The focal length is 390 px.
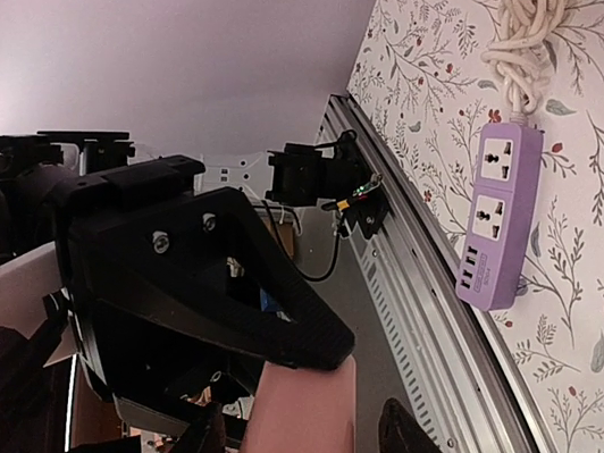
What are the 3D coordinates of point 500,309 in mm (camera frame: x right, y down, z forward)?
(171, 72, 301)

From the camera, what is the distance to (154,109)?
670mm

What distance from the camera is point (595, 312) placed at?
0.220 metres

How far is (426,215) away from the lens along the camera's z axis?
43.4cm

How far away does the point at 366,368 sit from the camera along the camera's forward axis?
542mm

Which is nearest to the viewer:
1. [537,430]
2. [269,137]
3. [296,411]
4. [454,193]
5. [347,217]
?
[296,411]

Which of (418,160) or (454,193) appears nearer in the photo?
(454,193)

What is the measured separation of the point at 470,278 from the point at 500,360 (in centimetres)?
8.4

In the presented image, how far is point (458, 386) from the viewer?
0.356m

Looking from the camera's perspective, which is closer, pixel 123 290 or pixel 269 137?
pixel 123 290

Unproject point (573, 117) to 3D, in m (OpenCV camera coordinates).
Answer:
(0.211, -0.083, 0.242)

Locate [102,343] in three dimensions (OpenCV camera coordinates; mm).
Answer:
(-70, 42, 121)

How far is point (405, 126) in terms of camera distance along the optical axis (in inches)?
18.91

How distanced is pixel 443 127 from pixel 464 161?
0.188 feet

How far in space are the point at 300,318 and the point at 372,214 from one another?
17.36 inches

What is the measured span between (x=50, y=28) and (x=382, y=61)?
1.834 feet

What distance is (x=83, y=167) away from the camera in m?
0.436

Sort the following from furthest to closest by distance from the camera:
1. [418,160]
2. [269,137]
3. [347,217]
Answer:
[269,137]
[347,217]
[418,160]

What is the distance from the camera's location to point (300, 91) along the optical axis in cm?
71.0

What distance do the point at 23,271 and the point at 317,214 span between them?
0.669m

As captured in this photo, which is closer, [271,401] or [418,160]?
[271,401]

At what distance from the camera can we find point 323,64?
0.678 m
